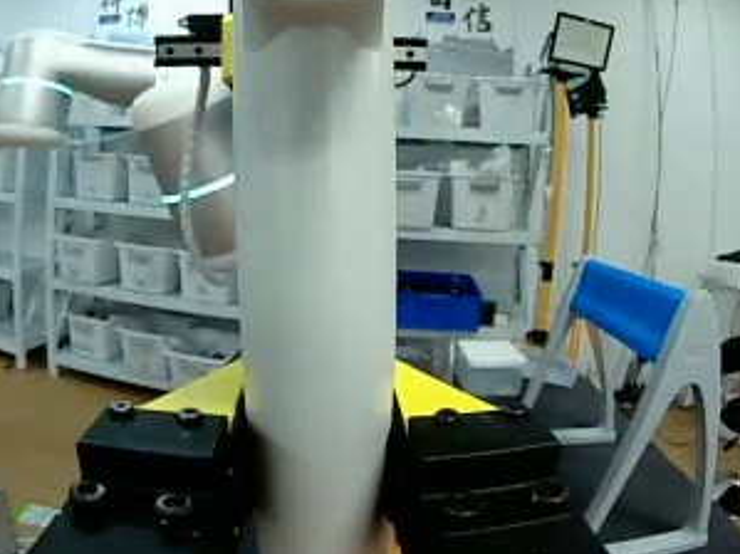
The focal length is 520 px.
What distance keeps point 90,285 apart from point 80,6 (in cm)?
183.3

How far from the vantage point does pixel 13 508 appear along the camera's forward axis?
1.296 m

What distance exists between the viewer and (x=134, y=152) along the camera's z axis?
8.761 ft

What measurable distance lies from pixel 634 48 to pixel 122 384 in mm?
3370

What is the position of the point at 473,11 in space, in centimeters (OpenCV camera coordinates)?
(59.1, -140.5, 251.7)

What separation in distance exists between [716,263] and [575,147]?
3.256ft

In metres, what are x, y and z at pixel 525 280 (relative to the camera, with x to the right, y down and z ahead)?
(0.796, 0.038, 2.601)

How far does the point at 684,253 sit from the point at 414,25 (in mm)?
2034

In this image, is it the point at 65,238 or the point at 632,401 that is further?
the point at 632,401

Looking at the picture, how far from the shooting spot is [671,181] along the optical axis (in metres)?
2.609

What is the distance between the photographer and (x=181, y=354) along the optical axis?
2177 mm

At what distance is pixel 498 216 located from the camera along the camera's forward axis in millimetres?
2106

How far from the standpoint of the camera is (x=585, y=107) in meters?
2.148

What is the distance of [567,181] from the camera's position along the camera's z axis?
8.423ft

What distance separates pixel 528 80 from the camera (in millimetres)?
2033

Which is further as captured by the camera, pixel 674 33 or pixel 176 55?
pixel 674 33

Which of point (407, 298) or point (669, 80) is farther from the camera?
point (669, 80)
